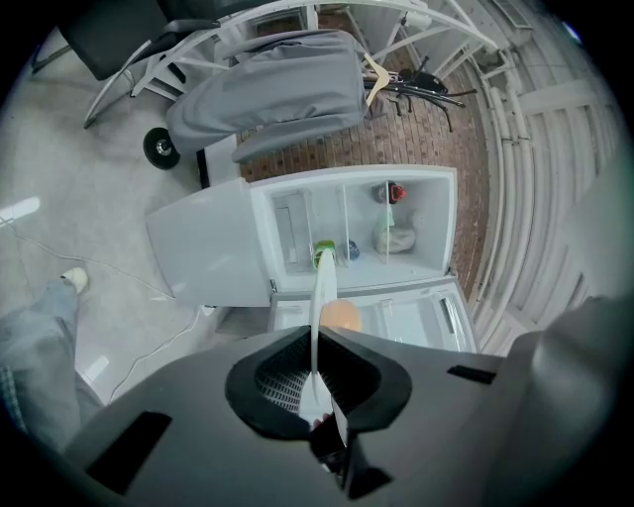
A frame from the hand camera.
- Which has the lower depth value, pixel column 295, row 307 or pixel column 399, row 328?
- Pixel column 399, row 328.
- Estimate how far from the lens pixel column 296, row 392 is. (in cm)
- 8.2 centimetres.
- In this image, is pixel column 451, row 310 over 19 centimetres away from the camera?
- Yes.
